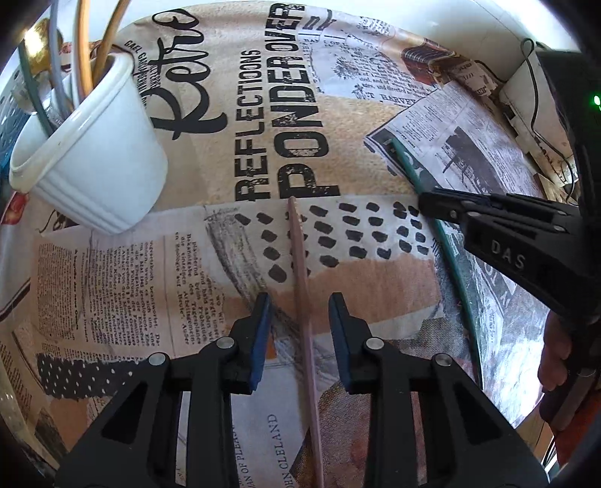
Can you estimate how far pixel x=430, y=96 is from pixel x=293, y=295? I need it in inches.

~11.4 inches

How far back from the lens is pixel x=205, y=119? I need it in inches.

~6.2 inches

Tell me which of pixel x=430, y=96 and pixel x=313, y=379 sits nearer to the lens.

pixel x=313, y=379

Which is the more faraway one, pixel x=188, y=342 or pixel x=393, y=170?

pixel x=393, y=170

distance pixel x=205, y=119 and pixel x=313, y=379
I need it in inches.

~8.0 inches

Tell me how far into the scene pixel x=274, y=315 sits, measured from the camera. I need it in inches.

~4.9 inches

